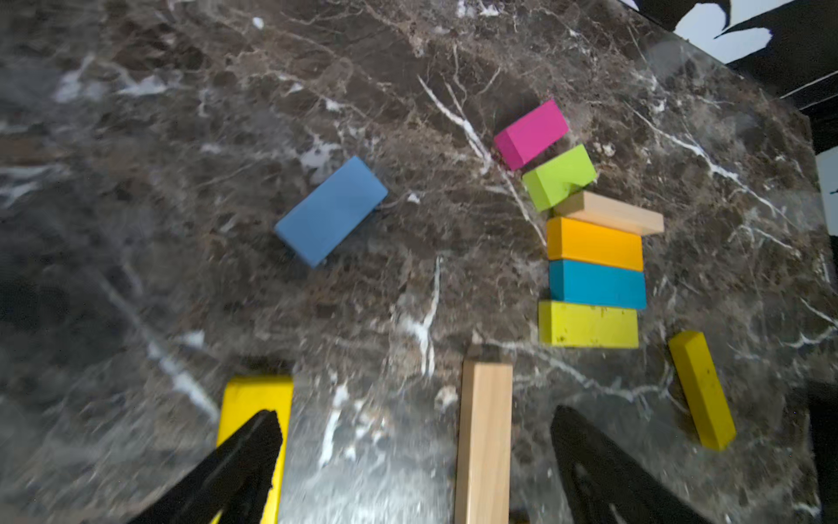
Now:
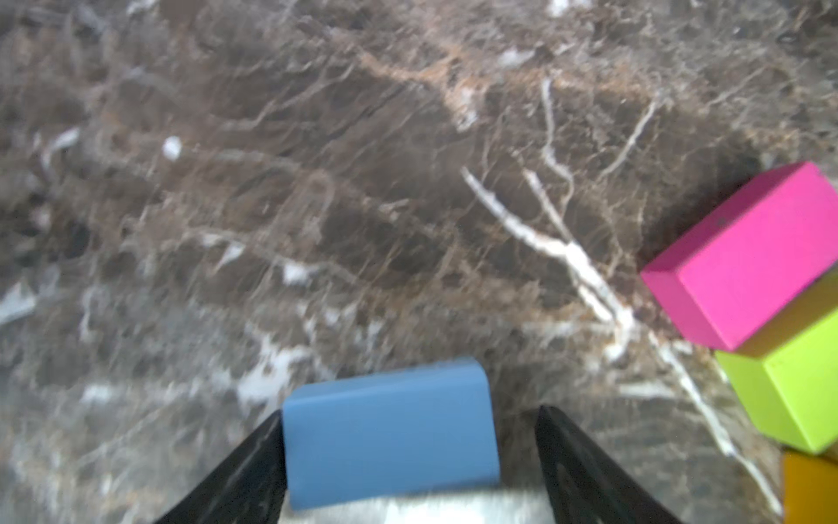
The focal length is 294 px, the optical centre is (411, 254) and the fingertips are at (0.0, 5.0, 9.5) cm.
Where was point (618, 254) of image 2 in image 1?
[485, 129]
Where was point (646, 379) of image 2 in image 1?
[496, 184]
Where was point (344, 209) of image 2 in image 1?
[358, 80]
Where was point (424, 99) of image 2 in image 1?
[398, 37]
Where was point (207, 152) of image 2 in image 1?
[280, 31]
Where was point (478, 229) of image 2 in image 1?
[425, 105]
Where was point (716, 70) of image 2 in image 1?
[523, 61]
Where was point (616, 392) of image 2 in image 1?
[484, 188]
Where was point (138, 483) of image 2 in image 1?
[239, 201]
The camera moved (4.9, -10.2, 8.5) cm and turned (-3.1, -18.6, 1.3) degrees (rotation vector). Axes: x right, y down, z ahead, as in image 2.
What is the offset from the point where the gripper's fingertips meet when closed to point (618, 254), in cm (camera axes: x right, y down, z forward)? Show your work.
In image 1: (485, 129)
Lens distortion: small, but non-square pixels can throw off triangulation
Depth ~ 10.5 cm
Right of the camera = (x - centre x) * depth / focal length = (618 - 411) * 10.5 / 294 = 7.4 cm
Down from the camera = (y - centre y) * depth / focal length = (254 - 254) * 10.5 / 294 = 0.0 cm
Offset = (right, down, depth) - fingertips = (7.4, 0.0, 10.5) - (0.0, 5.0, 9.5) = (7.4, -5.0, 1.0) cm
Is that point where the fingertips would close? no
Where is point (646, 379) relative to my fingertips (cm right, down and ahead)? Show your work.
In image 1: (496, 184)
Lens distortion: small
Without the rotation = (496, 184) rotated by (3.1, 18.6, -1.3) degrees = (615, 150)
Shift in y = 150 - 379 = -229 px
Pixels from centre = 150 - 254 = -104 px
Depth = (focal length * move down - pixels from centre * move ahead) / shift = (294 * (-10.2) - (-104) * 8.5) / (-229) = (-2998.8 - (-884)) / (-229) = -2114.8 / (-229) = 9.2 cm
Right of the camera ~ 7.4 cm
Down from the camera ~ 3.7 cm
Offset = (right, down, depth) - fingertips = (7.4, 3.7, 9.2) - (0.0, 5.0, 9.5) = (7.4, -1.3, -0.3) cm
Is that point where the fingertips would close? no
